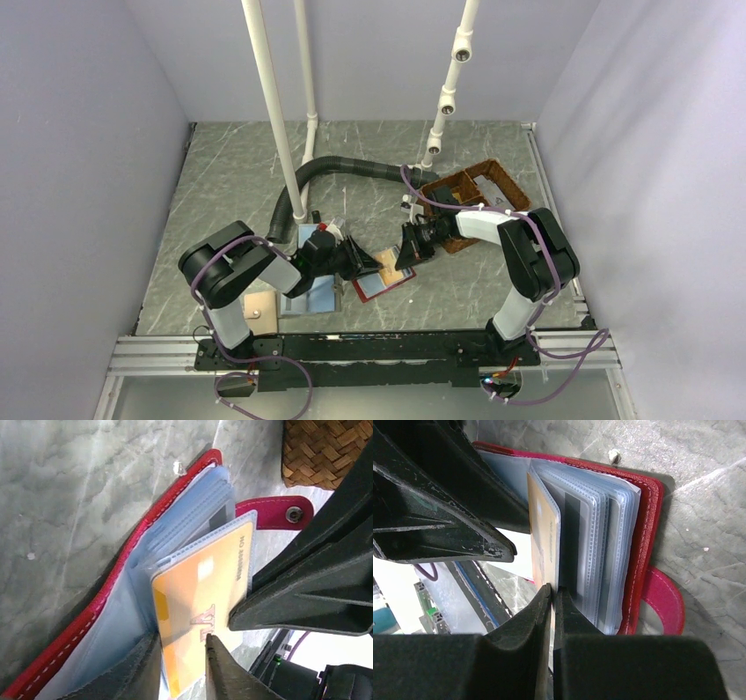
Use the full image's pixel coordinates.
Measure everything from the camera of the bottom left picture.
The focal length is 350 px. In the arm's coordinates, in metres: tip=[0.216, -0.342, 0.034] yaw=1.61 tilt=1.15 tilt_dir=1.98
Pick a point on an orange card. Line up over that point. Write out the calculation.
Orange card: at (200, 605)
Going straight down, the gripper lands at: (174, 636)
Gap right in the image ≈ 0.014 m
Gap up in the image ≈ 0.008 m
Image right, in the arm's axes = (cos(yaw), sin(yaw)) = (cos(1.61), sin(1.61)) = (-0.039, 0.999)
Image up, in the arm's axes = (-sin(yaw), cos(yaw)) = (-0.999, -0.039)
Move = gap right × image right + gap up × image up = 0.014 × (-0.039, 0.999) + 0.008 × (-0.999, -0.039) = (-0.009, 0.014) m
Target = tip + move = (0.216, -0.342) + (-0.009, 0.014) = (0.207, -0.328) m
Length of the move = √((-0.009)² + 0.014²) = 0.017 m
Lined up already (within 0.02 m)? 0.017 < 0.02, so yes
